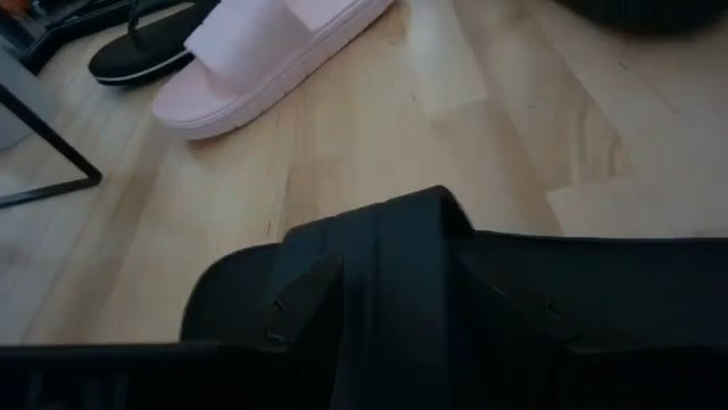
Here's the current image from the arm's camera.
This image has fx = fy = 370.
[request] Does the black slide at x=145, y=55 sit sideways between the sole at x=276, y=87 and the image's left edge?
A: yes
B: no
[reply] A
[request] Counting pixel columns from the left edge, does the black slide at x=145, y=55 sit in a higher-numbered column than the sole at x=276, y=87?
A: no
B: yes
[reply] A
